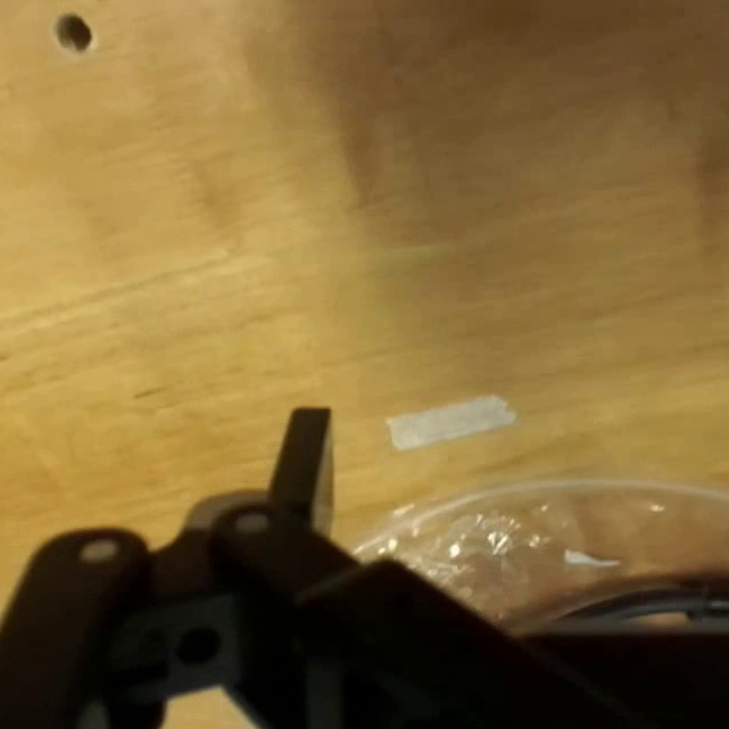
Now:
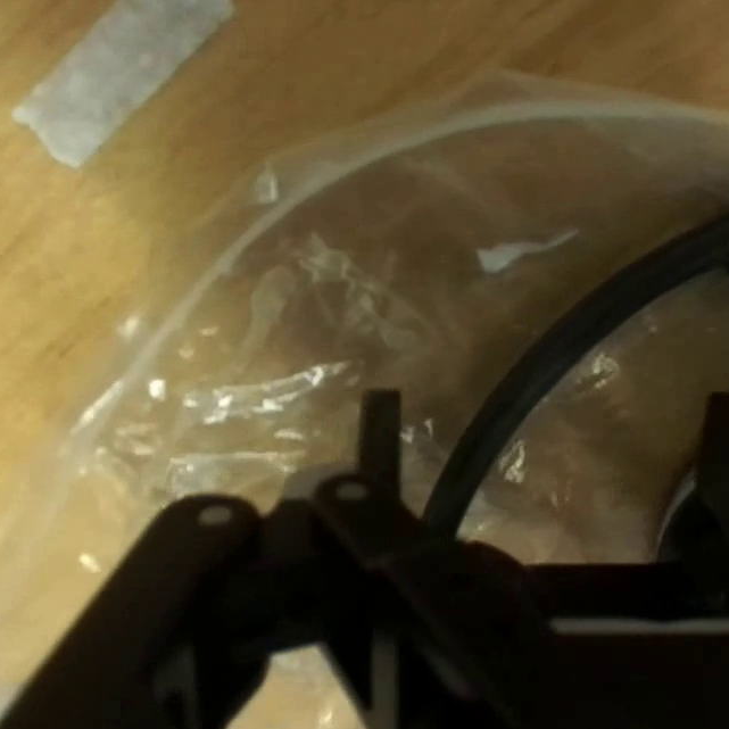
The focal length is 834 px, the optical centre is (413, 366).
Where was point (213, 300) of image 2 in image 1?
[426, 525]
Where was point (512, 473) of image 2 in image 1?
hidden
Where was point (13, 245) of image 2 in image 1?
[345, 467]
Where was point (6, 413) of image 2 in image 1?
hidden
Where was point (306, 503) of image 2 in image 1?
on the gripper
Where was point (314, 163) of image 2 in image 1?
[512, 490]
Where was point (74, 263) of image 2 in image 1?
[369, 485]
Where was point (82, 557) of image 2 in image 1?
hidden
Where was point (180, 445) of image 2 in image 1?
hidden
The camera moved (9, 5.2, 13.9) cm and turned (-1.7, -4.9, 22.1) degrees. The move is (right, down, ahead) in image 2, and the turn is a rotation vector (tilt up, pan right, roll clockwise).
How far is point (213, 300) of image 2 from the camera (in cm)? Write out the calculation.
In image 1: (426, 525)
Lens distortion: small
With the camera's turn undone = (426, 525) rotated by (1.7, 4.9, -22.1) degrees = (550, 471)
Parallax in x = 550 - 213 = 337 px
Pixels from centre = 550 - 413 = 137 px
Depth = (focal length * move right - pixels from centre * move ahead) / parallax = (834 * 9 - 137 * 13.9) / 337 = (7506 - 1904.3) / 337 = 5601.7 / 337 = 16.6 cm
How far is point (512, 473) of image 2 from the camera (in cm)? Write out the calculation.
In image 1: hidden, so can't triangulate
Estimated depth ~ 19.3 cm
